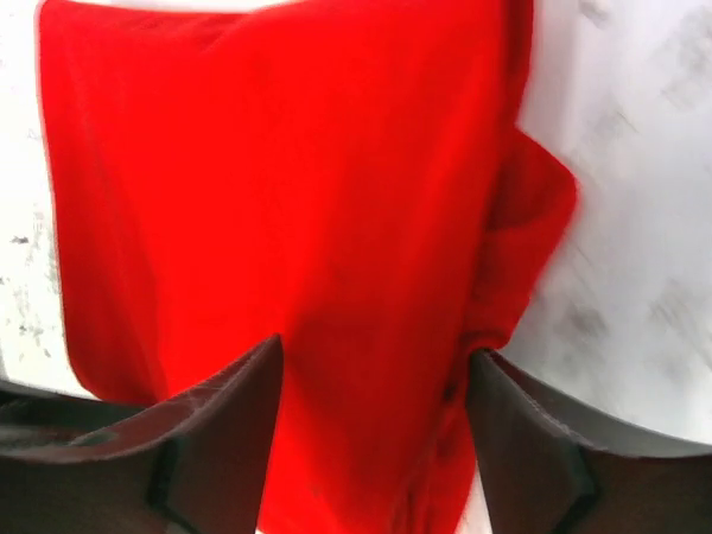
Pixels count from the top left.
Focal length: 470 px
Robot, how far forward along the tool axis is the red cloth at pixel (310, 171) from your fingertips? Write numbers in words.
Four centimetres
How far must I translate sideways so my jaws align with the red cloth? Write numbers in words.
Left two centimetres
